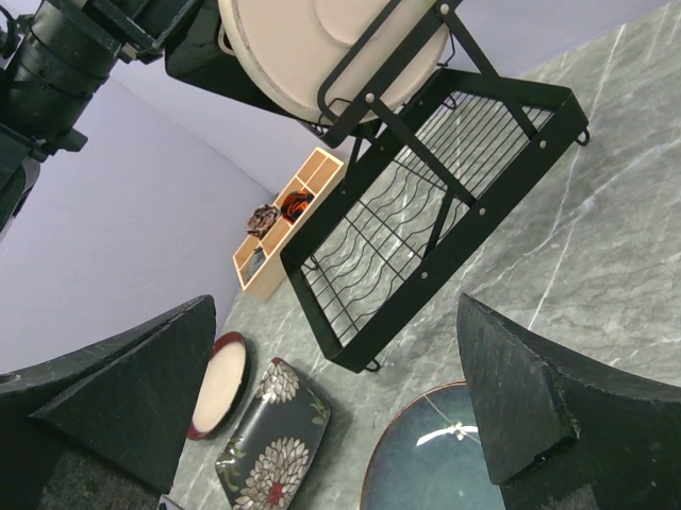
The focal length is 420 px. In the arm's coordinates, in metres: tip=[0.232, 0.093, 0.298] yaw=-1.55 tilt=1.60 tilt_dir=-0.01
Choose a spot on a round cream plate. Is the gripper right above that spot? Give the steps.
Round cream plate: pixel (289, 43)
Going straight down, the gripper lands at: (627, 473)
Error right in the image ≈ -0.036 m
Error up in the image ≈ 0.259 m
Image right, in the arm's axes = (cos(yaw), sin(yaw)) = (cos(-1.55), sin(-1.55)) = (0.021, -1.000)
Image up, in the arm's axes = (-sin(yaw), cos(yaw)) = (1.000, 0.021)
Move = error right · image right + error up · image up = -0.036 · (0.021, -1.000) + 0.259 · (1.000, 0.021) = (0.258, 0.041) m
New position = tip + move = (0.232, 0.093) + (0.258, 0.041) = (0.490, 0.134) m
Distance to move = √(0.258² + 0.041²) = 0.261 m
Lined up (within 0.02 m)? 0.261 ≥ 0.02, so no
